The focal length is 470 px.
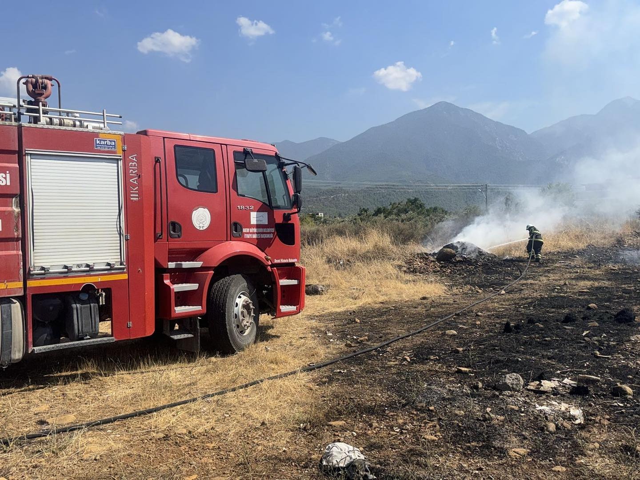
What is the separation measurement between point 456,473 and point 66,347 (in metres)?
3.99

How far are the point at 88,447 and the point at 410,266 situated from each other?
1270cm

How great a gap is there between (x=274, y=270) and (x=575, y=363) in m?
3.94

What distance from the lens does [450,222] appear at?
77.2 ft

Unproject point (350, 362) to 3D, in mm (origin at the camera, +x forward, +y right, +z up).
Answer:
(5891, 386, -1537)

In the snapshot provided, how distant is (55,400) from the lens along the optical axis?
15.5ft

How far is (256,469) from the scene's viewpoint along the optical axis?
3242mm

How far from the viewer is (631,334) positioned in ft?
20.3

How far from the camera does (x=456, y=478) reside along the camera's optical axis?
2994mm

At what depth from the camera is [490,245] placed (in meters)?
20.2

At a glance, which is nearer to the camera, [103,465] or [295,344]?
[103,465]

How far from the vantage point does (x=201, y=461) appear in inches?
134

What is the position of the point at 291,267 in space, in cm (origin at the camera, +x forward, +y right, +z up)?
(712, -43, -42)

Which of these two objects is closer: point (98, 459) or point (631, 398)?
point (98, 459)

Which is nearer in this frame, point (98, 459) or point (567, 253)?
point (98, 459)

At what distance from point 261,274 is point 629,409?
473 centimetres

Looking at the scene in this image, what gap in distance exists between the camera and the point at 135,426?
13.3ft

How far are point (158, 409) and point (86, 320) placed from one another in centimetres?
134

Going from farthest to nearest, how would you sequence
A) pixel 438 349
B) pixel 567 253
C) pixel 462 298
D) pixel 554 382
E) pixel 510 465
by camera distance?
pixel 567 253 > pixel 462 298 > pixel 438 349 > pixel 554 382 > pixel 510 465

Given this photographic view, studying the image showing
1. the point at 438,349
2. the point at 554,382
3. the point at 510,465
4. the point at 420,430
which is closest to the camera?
the point at 510,465

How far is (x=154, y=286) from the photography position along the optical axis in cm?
552

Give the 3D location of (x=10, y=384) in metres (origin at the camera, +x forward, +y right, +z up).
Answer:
(5.17, -3.40, -1.58)

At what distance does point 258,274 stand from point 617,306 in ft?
20.7
